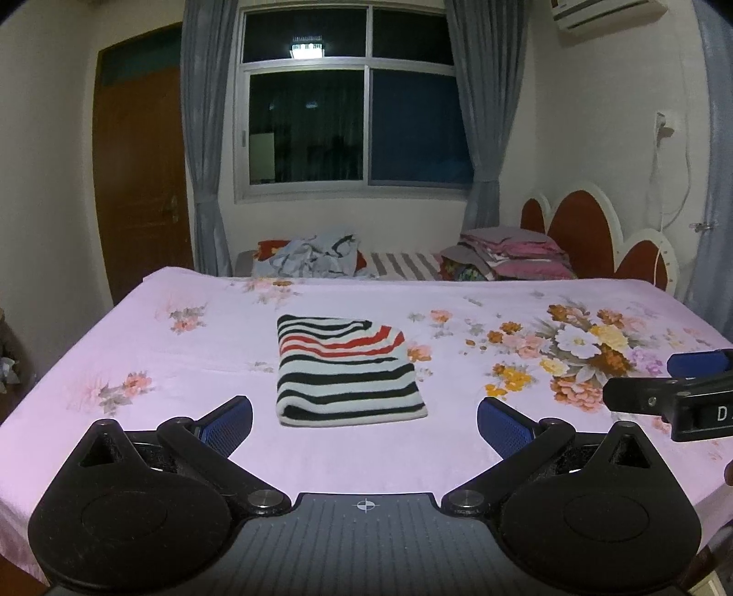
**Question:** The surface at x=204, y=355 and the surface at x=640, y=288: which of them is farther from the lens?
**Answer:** The surface at x=640, y=288.

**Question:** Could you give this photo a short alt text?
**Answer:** Gripper facing a bed in a bedroom

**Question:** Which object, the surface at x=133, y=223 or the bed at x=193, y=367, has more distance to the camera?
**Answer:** The surface at x=133, y=223.

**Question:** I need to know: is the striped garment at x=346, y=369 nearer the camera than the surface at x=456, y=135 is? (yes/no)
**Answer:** Yes.

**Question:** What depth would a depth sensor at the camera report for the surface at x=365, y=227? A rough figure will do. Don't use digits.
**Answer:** Two thousand two hundred eighty-eight millimetres.

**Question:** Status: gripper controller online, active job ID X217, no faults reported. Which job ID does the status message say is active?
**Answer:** X217

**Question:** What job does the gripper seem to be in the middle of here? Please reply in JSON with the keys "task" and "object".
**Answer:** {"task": "folding or handling clothing", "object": "striped knit garment"}

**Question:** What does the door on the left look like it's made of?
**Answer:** Brown wood

